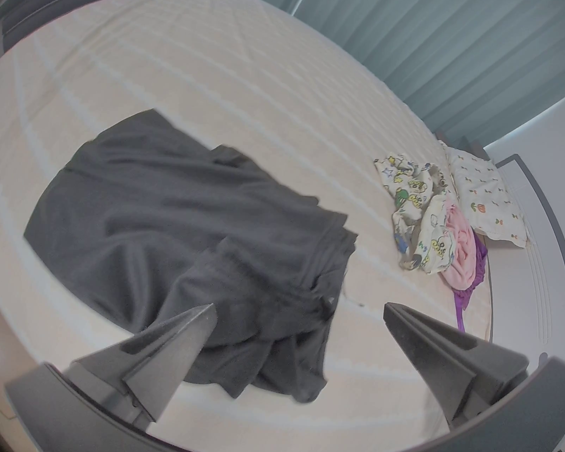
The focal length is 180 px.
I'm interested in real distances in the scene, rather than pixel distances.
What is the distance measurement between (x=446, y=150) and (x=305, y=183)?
3.959 feet

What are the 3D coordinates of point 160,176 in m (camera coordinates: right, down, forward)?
(-0.108, -0.042, 0.143)

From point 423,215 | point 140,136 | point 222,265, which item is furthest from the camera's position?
point 423,215

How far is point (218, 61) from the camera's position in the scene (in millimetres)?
262

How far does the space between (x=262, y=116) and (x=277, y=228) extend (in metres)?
0.188

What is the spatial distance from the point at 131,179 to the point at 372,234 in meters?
0.313

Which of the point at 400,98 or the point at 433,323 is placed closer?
the point at 433,323

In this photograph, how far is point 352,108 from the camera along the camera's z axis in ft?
1.345

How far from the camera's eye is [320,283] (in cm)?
19.0

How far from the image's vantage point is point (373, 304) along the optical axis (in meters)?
0.230

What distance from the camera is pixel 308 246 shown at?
194 mm

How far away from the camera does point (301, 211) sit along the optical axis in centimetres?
18.5

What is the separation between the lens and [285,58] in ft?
1.204

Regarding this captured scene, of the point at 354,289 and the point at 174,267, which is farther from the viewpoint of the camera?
the point at 354,289

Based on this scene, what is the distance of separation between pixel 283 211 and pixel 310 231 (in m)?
0.037

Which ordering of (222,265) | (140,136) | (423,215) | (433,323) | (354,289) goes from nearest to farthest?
(433,323), (222,265), (140,136), (354,289), (423,215)

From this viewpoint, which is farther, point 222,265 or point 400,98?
point 400,98

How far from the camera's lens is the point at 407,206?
290 millimetres

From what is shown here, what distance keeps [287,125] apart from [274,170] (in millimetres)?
102

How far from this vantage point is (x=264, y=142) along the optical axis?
241 millimetres

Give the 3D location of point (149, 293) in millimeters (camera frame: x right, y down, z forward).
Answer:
(-100, 51, 118)

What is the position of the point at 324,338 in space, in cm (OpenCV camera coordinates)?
(4.4, 12.6, 18.2)

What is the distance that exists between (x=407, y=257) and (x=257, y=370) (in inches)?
10.84
